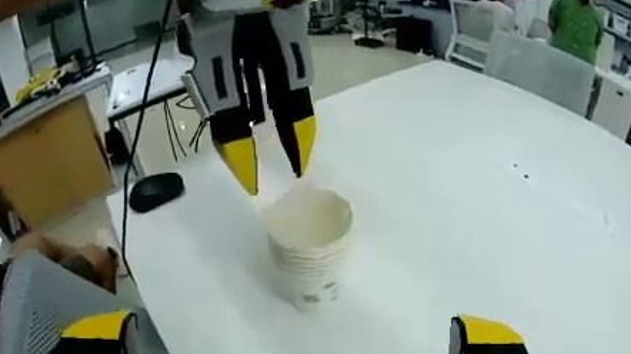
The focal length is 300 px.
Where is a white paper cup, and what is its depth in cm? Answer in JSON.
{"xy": [310, 220], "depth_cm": 26.1}
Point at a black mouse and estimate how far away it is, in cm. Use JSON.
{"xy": [157, 189], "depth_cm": 45.1}
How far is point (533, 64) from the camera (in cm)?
73.9
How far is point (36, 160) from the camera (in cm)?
128.3
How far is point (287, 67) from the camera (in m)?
0.20
